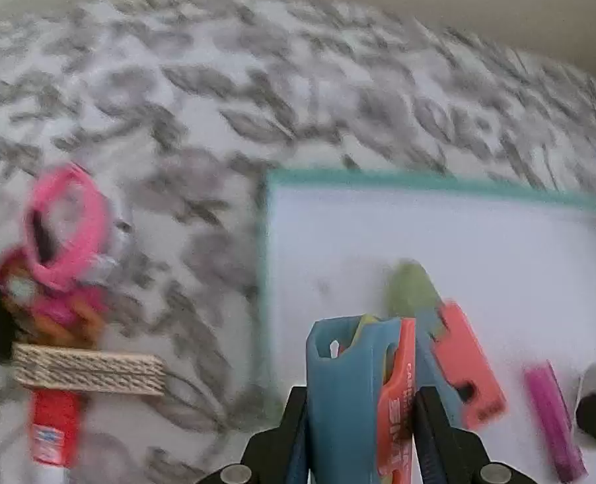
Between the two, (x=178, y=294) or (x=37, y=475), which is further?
(x=178, y=294)

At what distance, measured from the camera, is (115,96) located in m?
0.304

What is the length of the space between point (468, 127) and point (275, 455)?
1.031 feet

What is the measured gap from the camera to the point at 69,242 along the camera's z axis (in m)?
0.194

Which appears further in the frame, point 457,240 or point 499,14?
point 499,14

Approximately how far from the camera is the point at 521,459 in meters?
0.186

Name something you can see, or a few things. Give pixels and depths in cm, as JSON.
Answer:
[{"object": "blue-and-coral plastic cutter", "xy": [361, 436], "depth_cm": 8.9}, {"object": "floral cloth", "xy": [31, 119], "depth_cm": 29.6}]

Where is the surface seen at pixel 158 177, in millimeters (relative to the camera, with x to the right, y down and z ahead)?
(-97, -46, 270)

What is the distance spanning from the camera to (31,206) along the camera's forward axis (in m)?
0.194

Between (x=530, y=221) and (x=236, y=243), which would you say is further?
(x=530, y=221)

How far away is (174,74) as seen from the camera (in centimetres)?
30.8

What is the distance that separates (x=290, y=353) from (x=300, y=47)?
289 mm

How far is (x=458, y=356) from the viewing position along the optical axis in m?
0.196

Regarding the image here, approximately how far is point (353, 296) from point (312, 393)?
0.140 metres

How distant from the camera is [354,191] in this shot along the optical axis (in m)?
0.255

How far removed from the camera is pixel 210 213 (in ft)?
0.843

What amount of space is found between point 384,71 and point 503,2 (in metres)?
0.240

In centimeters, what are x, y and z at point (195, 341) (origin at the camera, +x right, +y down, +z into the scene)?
(-5.7, 5.3, 21.5)
